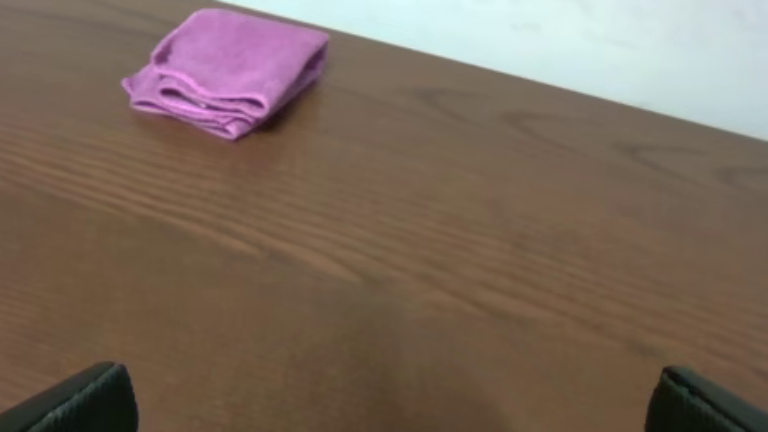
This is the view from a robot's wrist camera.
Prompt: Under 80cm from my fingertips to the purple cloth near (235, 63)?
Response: Yes.

